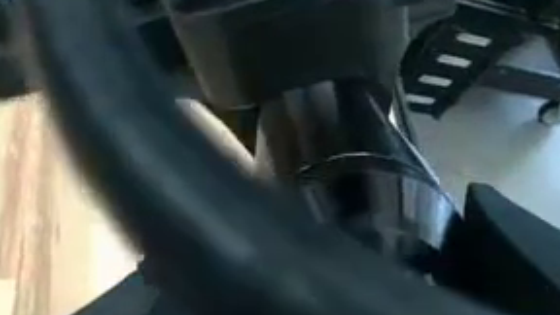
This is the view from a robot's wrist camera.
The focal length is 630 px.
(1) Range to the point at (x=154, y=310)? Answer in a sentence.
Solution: From where the picture was taken, the point at (x=154, y=310) is about 6.7 centimetres away.
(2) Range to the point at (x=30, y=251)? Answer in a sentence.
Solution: From where the picture was taken, the point at (x=30, y=251) is about 41.0 centimetres away.
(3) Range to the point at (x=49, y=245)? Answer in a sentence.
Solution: From where the picture was taken, the point at (x=49, y=245) is about 41.7 centimetres away.
